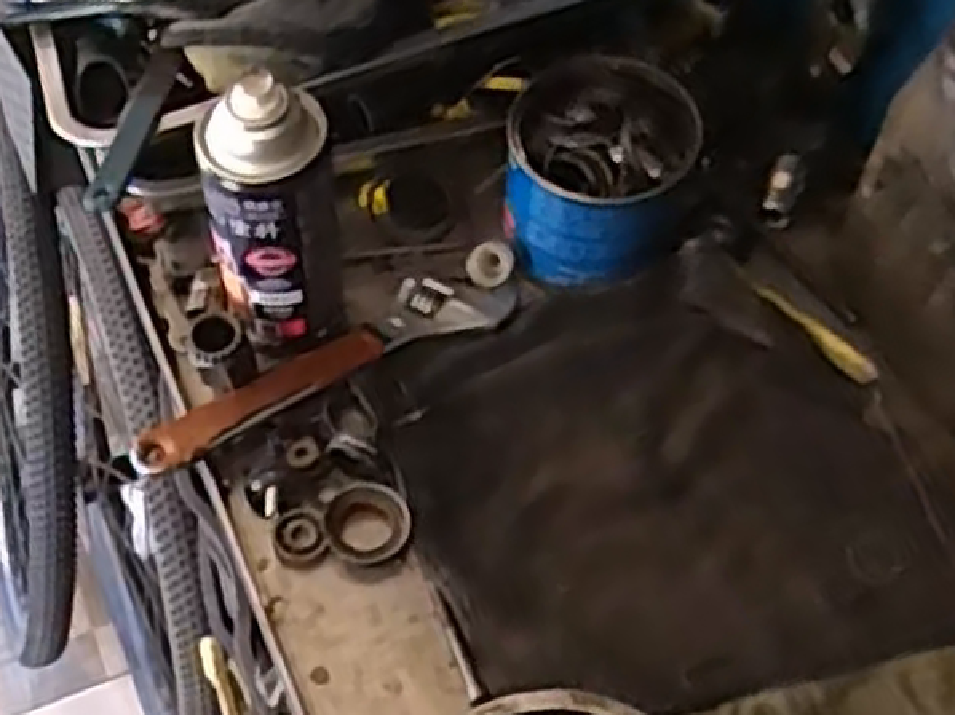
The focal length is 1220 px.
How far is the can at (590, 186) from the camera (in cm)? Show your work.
Opposite edges: (596, 55), (596, 285)
Real span parallel to the image plane: about 13.0 cm
Apparent span = 285 - 55 = 230 px
Distance = focal length * real span / apparent span = 1220 * 13.0 / 230 = 69.0 cm
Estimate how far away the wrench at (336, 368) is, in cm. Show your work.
Opposite edges: (129, 460), (509, 287)
Real span parallel to the image plane: about 23.0 cm
Apparent span = sqrt((509 - 129)^2 + (460 - 287)^2) = 418 px
Distance = focal length * real span / apparent span = 1220 * 23.0 / 418 = 67.1 cm
